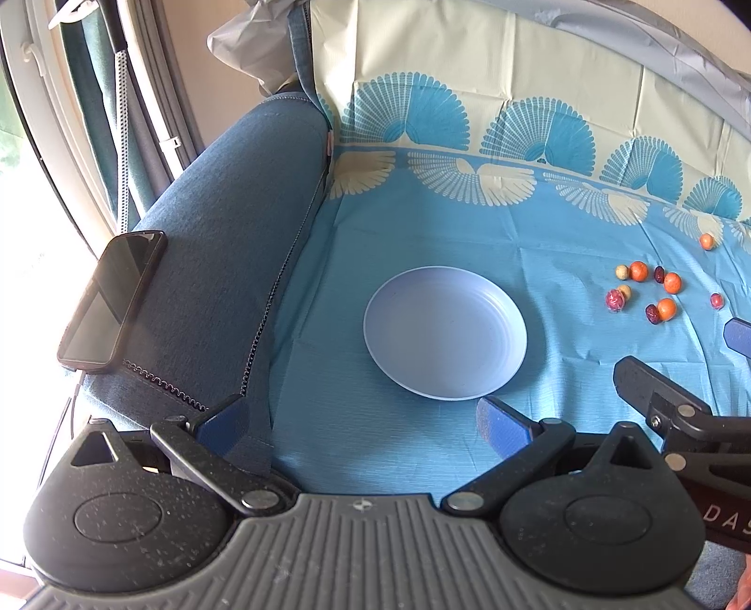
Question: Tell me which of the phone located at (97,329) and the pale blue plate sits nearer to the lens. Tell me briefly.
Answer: The phone is closer.

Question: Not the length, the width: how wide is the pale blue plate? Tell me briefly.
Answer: Around 19.4 centimetres, I'd say.

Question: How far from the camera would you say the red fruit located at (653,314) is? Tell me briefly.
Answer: Approximately 39.8 centimetres.

